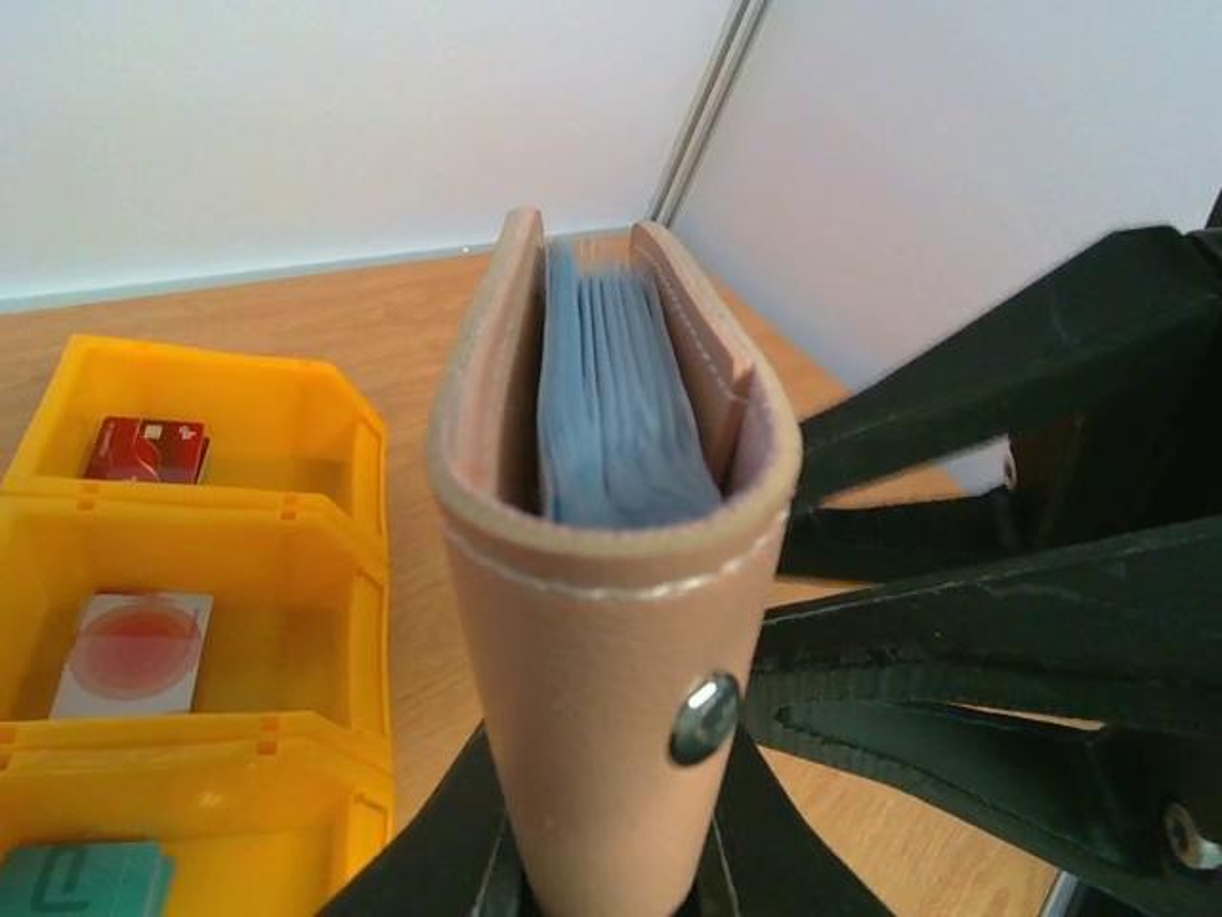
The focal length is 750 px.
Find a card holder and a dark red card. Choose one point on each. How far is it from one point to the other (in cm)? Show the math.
Card holder: at (596, 625), depth ~ 3.9 cm
Dark red card: at (134, 449), depth ~ 43.0 cm
Difference in the image plane ~ 27.3 cm
Depth difference = 43.0 - 3.9 = 39.1 cm
Straight-line distance = sqrt(difference in the image plane**2 + depth difference**2) = sqrt(27.3**2 + 39.1**2) = 47.7 cm
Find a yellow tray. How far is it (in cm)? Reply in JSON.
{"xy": [298, 440], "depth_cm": 49.1}
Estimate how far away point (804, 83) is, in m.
0.80
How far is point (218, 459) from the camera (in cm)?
47.7
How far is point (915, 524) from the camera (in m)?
0.13
